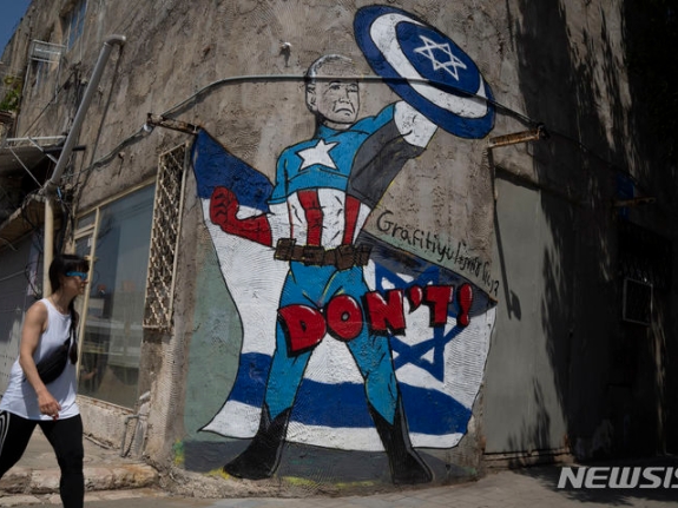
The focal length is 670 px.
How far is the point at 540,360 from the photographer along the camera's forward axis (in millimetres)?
7766

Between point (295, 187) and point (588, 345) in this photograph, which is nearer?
point (295, 187)

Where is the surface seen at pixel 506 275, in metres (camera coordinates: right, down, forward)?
(1.84, 0.23, 7.36)

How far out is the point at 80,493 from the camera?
358 centimetres

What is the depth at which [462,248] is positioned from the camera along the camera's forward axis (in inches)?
266

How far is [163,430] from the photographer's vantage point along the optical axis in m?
6.01

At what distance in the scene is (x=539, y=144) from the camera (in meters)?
7.97

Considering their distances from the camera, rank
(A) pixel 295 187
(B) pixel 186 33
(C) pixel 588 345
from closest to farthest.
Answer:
(A) pixel 295 187 < (B) pixel 186 33 < (C) pixel 588 345

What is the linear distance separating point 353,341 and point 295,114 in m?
2.16

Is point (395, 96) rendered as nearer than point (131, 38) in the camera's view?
Yes

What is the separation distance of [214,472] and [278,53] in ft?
12.6

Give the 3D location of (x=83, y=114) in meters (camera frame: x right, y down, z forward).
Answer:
(-3.53, -1.92, 9.19)

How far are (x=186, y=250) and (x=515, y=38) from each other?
178 inches

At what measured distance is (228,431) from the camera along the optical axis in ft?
18.7

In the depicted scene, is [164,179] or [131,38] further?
[131,38]

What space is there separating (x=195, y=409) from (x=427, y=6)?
459cm

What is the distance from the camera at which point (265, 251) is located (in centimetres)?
598

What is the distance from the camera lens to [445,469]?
6302 mm

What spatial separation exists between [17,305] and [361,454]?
957 centimetres

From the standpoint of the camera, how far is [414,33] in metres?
6.79

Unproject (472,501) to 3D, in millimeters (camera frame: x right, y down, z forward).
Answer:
(1144, 2126, 5744)

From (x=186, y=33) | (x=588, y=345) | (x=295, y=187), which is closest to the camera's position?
(x=295, y=187)

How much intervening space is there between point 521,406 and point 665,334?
404 cm
